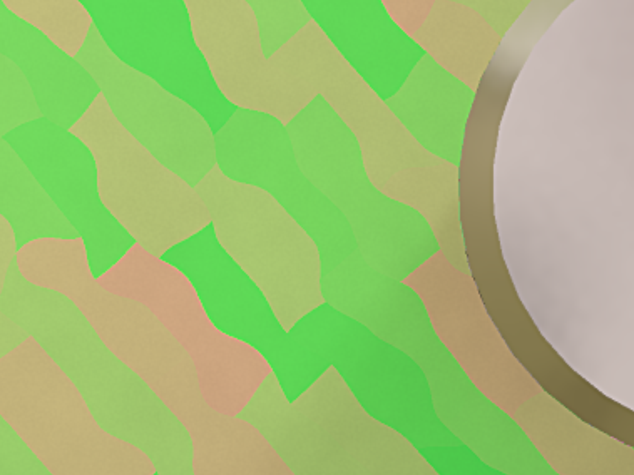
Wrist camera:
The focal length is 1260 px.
the spot at [477, 470]–the spot at [196, 201] distance (cm): 8.3
direct distance the spot at [342, 143]–the spot at [101, 423] (cm): 7.9
camera range to the spot at [149, 14] (cm): 27.6
true distance the spot at [256, 87] to the spot at [149, 14] (cm): 2.8
measured depth of the spot at [477, 470] (cm): 26.3
depth to the spot at [101, 423] (cm): 27.4
measured depth of the spot at [196, 201] (cm): 27.3
the spot at [52, 444] camera depth (cm): 27.5
